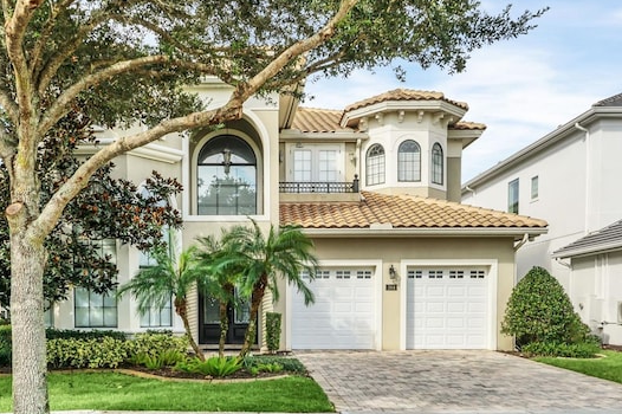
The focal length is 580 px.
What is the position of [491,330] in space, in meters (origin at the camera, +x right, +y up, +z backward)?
(4.71, -3.23, -14.92)

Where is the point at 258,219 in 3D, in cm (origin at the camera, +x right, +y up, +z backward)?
(-136, -32, -1487)

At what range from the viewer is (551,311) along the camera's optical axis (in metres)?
14.0

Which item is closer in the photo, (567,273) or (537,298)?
(537,298)

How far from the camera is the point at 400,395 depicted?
361 inches

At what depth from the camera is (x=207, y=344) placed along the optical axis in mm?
14916

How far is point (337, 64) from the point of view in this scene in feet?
24.7

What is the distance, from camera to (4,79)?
296 inches

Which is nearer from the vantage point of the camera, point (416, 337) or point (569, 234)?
point (416, 337)

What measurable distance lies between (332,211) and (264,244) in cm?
510

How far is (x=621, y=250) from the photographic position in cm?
1585

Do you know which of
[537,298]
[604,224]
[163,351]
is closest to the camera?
[163,351]

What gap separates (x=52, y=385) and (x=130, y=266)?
3785 millimetres

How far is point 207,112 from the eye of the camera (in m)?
6.50

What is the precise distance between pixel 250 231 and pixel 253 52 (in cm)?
445

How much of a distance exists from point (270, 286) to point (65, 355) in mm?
4223

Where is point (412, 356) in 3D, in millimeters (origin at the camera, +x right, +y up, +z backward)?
(2420, -3580, -13699)

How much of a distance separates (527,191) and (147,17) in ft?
61.2

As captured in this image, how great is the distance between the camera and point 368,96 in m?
18.3

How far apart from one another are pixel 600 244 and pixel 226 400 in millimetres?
12424

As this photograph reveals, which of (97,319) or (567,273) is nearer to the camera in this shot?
(97,319)

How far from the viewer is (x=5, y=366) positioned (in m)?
11.5

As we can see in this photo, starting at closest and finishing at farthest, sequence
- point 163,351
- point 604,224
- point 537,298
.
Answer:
point 163,351 → point 537,298 → point 604,224
